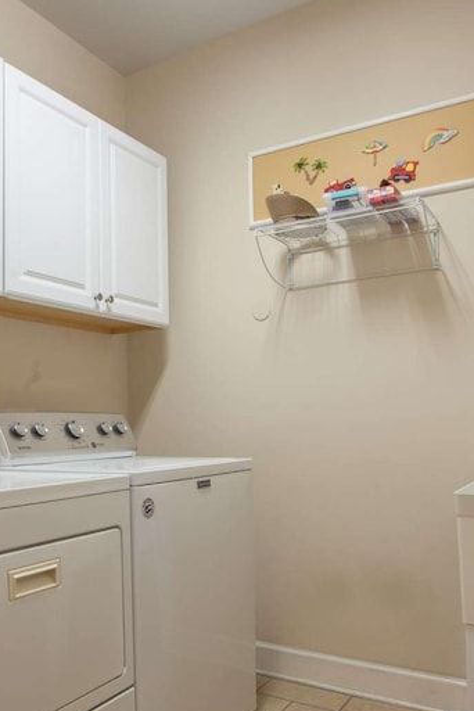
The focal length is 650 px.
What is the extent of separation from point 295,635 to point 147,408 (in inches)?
44.0

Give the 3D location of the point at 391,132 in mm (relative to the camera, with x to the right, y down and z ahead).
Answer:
(560, -816, 2377)

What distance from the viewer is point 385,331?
2.38 meters

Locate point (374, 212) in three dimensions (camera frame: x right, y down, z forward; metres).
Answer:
(0.47, -0.49, 2.25)

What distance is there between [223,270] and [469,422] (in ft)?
3.75

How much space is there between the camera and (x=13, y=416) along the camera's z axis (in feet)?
7.11

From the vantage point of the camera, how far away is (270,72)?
2.66 meters

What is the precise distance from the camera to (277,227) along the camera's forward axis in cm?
239

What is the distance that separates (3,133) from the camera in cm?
200

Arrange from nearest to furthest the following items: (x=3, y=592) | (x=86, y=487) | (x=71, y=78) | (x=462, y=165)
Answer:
(x=3, y=592)
(x=86, y=487)
(x=462, y=165)
(x=71, y=78)

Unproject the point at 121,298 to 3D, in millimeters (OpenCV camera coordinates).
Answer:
(-450, -222, 2485)

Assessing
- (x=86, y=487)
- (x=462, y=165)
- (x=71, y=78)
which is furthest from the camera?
(x=71, y=78)

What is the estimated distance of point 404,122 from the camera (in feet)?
7.71

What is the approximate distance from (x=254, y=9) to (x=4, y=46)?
1.00 metres

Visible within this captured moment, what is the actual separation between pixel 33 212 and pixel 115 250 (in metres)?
0.42

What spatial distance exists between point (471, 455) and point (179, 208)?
5.20ft

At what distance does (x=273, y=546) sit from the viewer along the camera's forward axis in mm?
2570

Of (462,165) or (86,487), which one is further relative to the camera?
(462,165)

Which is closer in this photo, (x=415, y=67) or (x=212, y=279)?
(x=415, y=67)

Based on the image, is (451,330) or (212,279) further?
(212,279)

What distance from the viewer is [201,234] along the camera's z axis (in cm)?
281

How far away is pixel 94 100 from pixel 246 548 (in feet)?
6.67

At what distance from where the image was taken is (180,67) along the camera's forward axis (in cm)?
290
